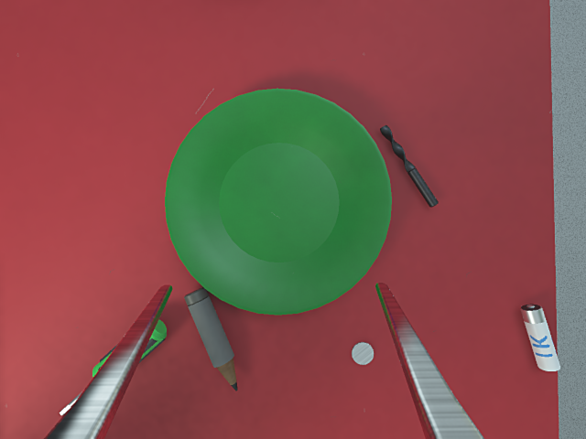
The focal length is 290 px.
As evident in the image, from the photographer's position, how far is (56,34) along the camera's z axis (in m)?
0.255

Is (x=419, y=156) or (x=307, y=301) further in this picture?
(x=419, y=156)

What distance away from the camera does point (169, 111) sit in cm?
25.1

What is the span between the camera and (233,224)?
0.800 ft

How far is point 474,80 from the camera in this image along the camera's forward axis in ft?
0.816

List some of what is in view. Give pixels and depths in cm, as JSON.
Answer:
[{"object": "coin", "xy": [362, 353], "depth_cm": 24.1}, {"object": "marker", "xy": [212, 334], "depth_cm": 22.8}, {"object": "battery", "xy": [540, 337], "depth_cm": 22.9}, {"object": "plate", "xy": [277, 201], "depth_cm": 24.4}]

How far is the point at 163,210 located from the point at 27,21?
0.209 metres

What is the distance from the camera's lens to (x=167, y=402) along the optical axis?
24.4cm

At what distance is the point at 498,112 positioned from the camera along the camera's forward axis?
0.813 feet

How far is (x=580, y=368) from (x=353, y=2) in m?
1.615

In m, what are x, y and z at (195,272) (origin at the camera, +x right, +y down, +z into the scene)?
(-0.077, 0.042, 0.227)

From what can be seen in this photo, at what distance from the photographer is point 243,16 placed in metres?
0.253

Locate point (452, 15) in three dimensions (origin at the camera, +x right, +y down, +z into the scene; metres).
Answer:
(0.139, -0.178, 0.251)

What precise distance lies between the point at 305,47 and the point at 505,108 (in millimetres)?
181

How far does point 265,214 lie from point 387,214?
10.0cm

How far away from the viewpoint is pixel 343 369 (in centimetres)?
24.3
